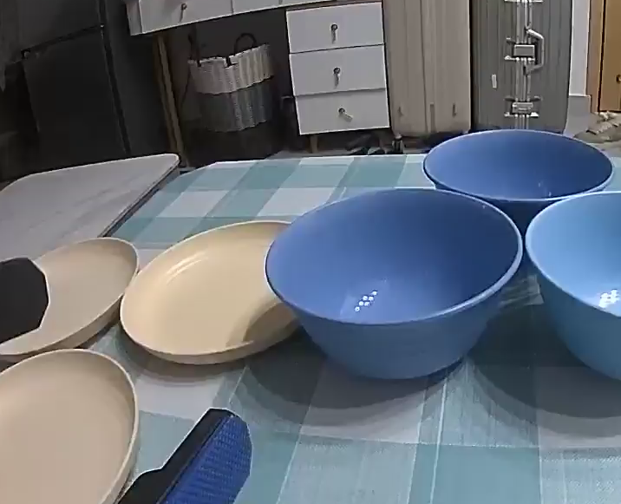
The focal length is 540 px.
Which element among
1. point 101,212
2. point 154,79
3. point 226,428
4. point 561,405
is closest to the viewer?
point 226,428

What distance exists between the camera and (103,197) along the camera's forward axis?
1026 mm

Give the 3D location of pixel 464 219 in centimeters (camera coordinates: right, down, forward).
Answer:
(11.2, -2.4, 37.9)

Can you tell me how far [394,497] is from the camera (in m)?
0.274

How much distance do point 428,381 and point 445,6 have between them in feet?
5.254

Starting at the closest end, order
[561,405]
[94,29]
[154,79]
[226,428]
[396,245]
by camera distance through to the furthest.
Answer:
1. [226,428]
2. [561,405]
3. [396,245]
4. [94,29]
5. [154,79]

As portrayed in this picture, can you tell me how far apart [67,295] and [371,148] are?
61.18 inches

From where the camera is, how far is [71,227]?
0.931m

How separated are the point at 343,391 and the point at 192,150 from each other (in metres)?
2.018

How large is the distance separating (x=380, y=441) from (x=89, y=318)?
12.54 inches

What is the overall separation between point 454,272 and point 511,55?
5.000ft

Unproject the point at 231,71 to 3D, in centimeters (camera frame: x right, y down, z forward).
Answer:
(-32.2, -65.6, 189.1)

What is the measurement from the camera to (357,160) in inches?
28.22

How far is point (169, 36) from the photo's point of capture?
6.892 ft

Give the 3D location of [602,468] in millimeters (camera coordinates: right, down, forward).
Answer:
(161, 127, 252)

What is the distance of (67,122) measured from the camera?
2113 mm

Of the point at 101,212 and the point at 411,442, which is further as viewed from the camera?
the point at 101,212

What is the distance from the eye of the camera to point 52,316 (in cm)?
50.2

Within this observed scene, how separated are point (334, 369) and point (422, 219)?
0.132 m

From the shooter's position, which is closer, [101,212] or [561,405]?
[561,405]

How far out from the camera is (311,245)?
394 mm

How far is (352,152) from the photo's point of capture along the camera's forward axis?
1.959 meters
